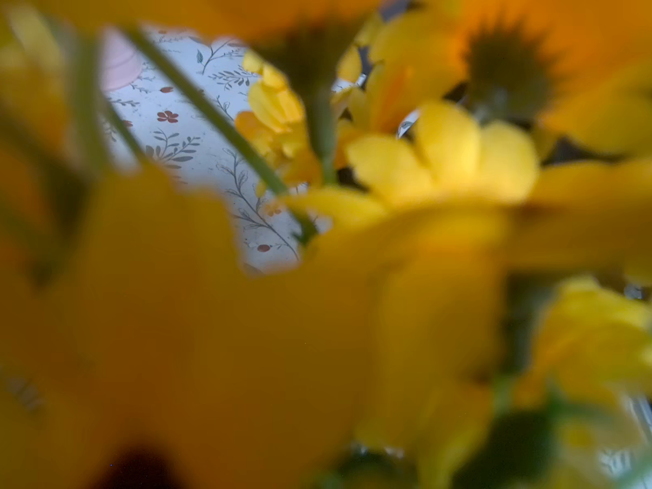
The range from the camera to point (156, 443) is 3.7 centimeters.
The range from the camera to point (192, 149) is 20.7 centimeters.
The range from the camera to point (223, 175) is 20.2 centimeters.
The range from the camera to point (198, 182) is 19.3 centimeters.
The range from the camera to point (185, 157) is 20.1 centimeters.
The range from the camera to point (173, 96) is 23.4 centimeters.
